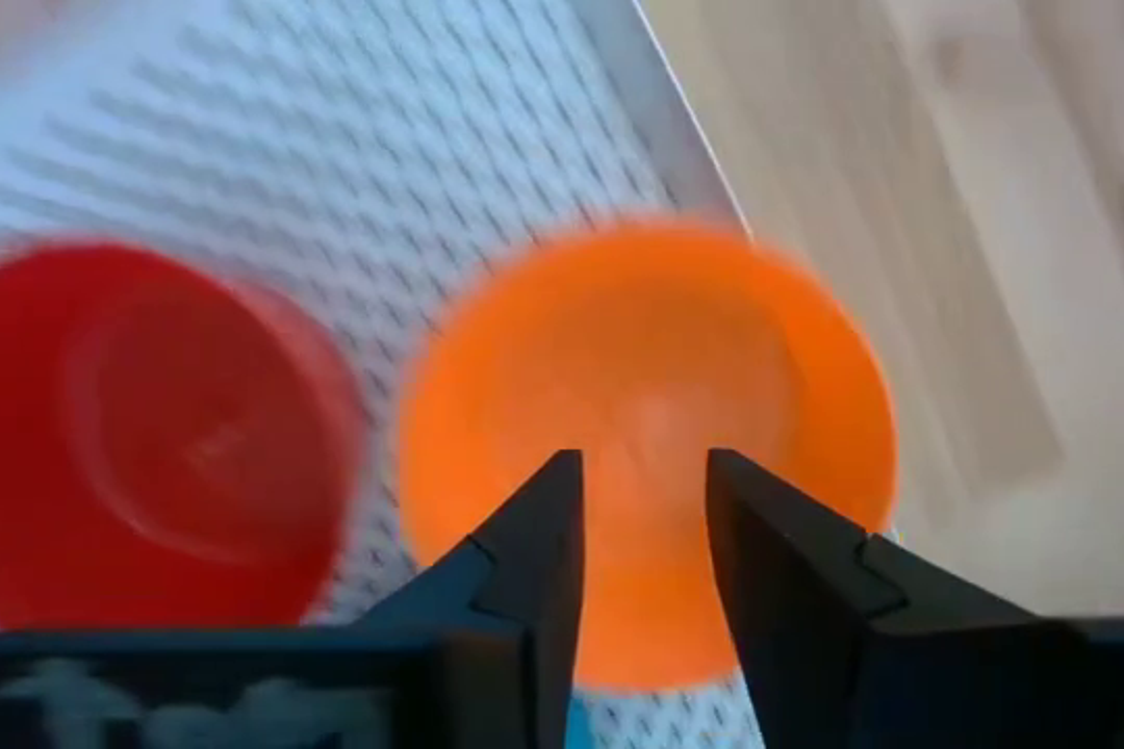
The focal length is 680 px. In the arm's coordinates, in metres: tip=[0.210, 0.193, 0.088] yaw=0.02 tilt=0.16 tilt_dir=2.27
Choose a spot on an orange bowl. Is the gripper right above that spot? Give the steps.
Orange bowl: pixel (644, 425)
Where the gripper would land: (666, 366)
Offset right in the picture: about -0.006 m
Offset up in the picture: about -0.018 m
Picture right, in the arm's axes = (cos(yaw), sin(yaw)) = (cos(0.02), sin(0.02)) = (1.000, 0.020)
Picture up, in the arm's axes = (-sin(yaw), cos(yaw)) = (-0.020, 1.000)
Move = offset right * picture right + offset up * picture up = -0.006 * (1.000, 0.020) + (-0.018) * (-0.020, 1.000) = (-0.006, -0.018) m
New position = tip + move = (0.210, 0.193) + (-0.006, -0.018) = (0.204, 0.175) m
Distance to move = sqrt((-0.006)^2 + (-0.018)^2) = 0.019 m
Lined up (within 0.02 m)? 0.019 < 0.02, so yes
